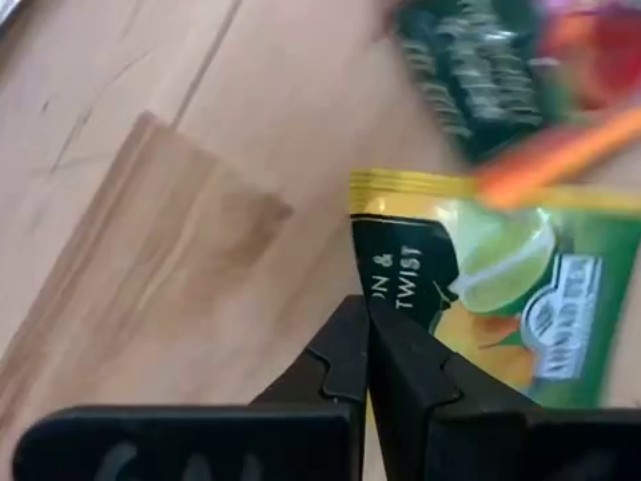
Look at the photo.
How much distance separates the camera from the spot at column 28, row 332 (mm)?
Approximately 118mm.
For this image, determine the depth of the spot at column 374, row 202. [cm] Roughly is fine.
I'd say 11cm.
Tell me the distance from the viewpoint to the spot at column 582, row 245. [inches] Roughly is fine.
About 4in from the camera.
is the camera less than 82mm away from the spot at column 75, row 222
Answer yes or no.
no
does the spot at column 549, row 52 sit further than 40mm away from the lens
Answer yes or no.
yes
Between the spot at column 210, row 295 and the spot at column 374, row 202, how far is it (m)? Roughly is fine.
Around 0.05m.
